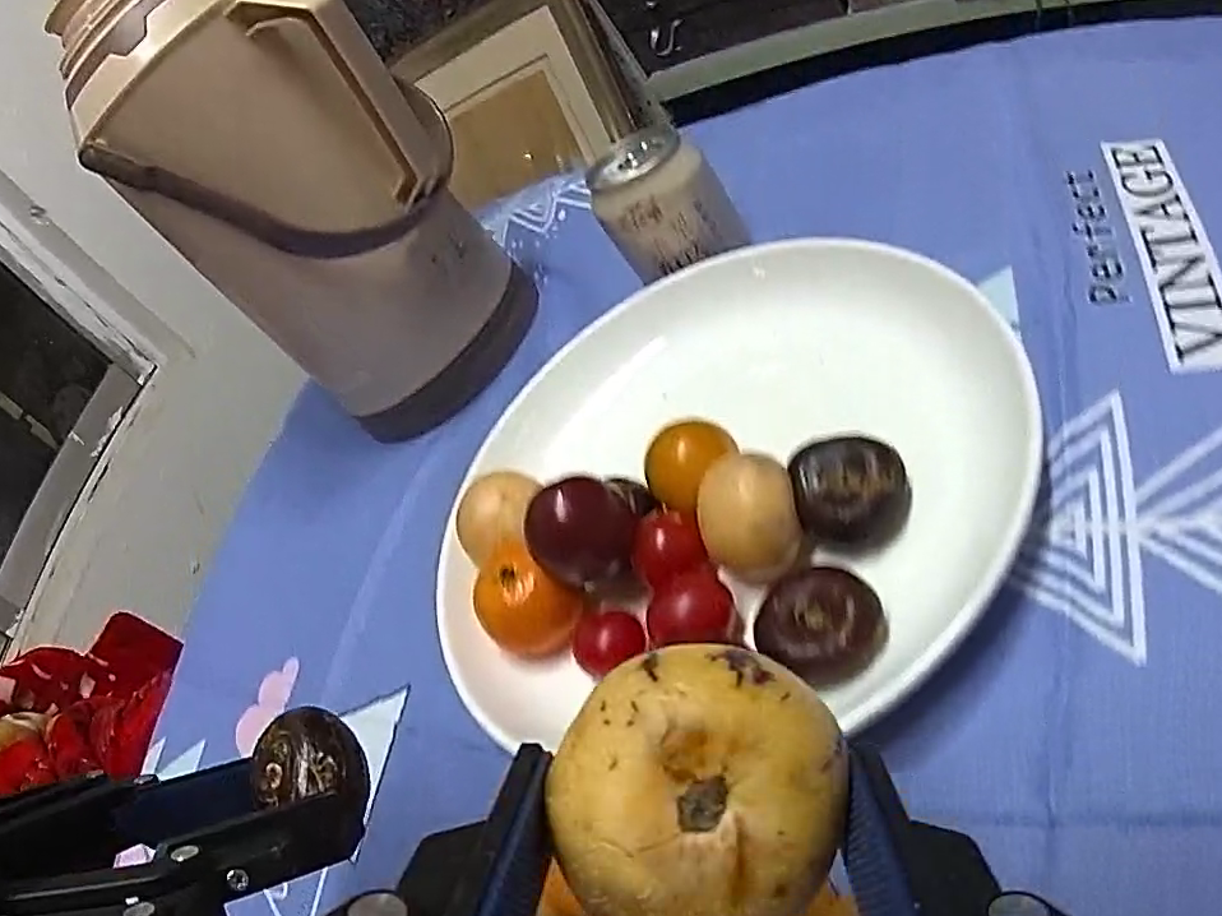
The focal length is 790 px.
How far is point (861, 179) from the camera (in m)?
0.405
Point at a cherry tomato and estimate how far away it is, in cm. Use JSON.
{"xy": [524, 610], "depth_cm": 29.8}
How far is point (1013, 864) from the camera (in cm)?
20.7
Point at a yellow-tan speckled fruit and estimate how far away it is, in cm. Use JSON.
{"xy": [694, 794], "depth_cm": 10.4}
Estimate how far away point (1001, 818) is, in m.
0.216
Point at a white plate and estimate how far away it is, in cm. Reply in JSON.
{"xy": [801, 339], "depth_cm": 35.0}
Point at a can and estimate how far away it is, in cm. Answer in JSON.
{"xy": [658, 200], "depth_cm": 35.3}
